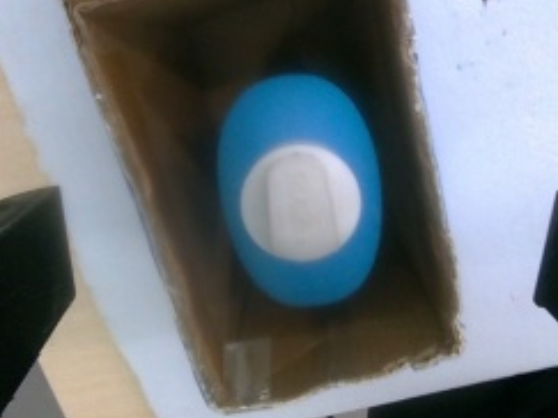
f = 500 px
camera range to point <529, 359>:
36.1 centimetres.
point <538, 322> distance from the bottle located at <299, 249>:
28.5 centimetres.
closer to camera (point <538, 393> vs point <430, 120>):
Point <430, 120>.
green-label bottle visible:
Nope.
